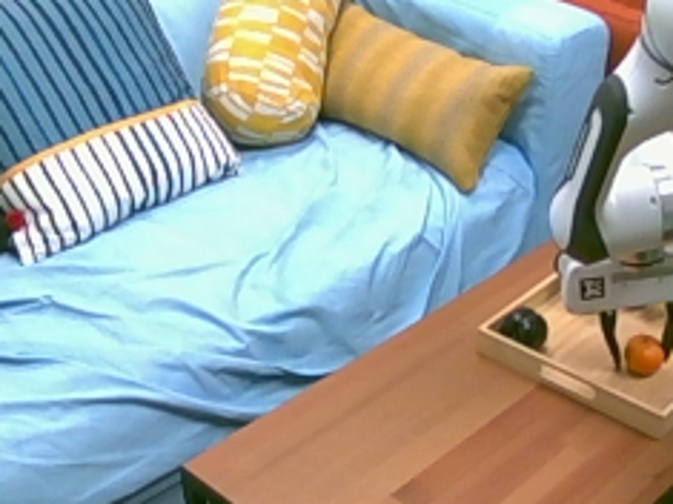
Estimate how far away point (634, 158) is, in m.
1.146
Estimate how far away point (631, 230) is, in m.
1.234
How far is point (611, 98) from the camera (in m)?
1.130
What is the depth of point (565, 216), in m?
1.255
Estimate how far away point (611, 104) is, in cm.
113.1
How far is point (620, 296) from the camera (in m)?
1.428
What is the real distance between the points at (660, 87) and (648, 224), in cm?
19.3
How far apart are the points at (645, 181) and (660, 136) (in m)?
0.131
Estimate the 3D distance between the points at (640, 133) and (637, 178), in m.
0.139
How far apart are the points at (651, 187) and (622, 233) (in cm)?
6.1
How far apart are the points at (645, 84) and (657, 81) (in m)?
0.013
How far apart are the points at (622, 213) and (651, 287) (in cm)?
22.2
